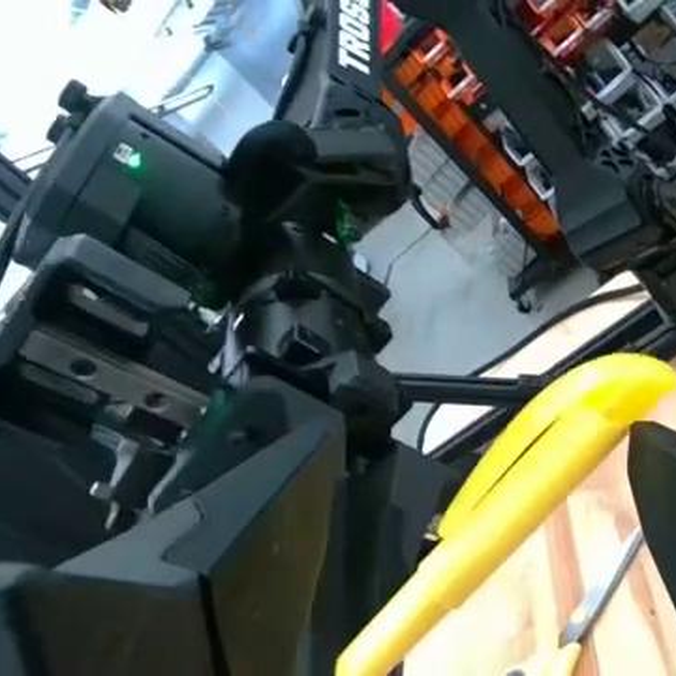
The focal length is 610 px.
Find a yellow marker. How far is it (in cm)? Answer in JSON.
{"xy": [537, 477], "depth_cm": 10.6}
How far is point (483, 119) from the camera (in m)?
2.155
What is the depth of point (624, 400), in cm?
10.3
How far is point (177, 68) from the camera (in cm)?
490.8
